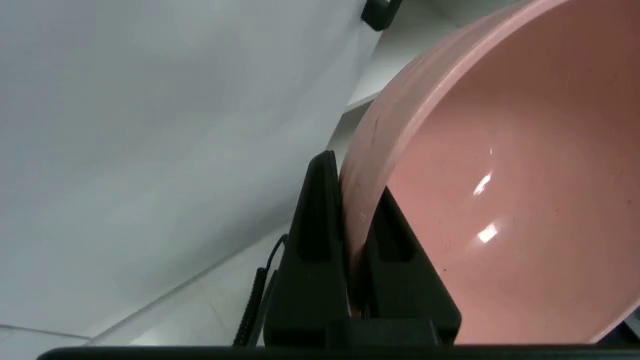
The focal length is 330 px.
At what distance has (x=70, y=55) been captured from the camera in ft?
0.492

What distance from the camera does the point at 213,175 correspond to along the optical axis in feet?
1.062

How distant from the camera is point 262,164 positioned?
375 mm

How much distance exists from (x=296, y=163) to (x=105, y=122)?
0.887 feet

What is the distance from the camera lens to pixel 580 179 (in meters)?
0.149

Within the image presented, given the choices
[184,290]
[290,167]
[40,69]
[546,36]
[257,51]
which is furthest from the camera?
[184,290]

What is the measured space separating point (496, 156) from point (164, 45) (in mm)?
182

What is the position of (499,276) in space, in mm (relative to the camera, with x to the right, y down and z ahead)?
(90, 47, 161)

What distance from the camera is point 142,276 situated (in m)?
0.416

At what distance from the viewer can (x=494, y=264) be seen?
0.533 ft

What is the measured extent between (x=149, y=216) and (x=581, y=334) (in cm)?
32.5

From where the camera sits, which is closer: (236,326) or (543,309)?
(543,309)

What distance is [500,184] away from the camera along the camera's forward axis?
0.160m

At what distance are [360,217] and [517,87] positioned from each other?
0.103 meters

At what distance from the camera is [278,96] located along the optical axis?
11.22 inches

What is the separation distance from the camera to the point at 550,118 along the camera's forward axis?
0.471 feet

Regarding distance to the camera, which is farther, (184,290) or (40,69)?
(184,290)

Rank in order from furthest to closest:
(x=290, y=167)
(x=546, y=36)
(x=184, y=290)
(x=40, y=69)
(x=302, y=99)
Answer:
(x=184, y=290) → (x=290, y=167) → (x=302, y=99) → (x=40, y=69) → (x=546, y=36)

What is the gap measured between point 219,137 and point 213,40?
99 millimetres

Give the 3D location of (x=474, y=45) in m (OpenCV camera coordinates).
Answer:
(0.037, -0.032, 0.076)

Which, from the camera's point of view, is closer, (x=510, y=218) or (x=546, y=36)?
(x=546, y=36)

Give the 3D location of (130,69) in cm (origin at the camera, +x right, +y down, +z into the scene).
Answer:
(-10.1, -6.1, 17.5)

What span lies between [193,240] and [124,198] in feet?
0.594
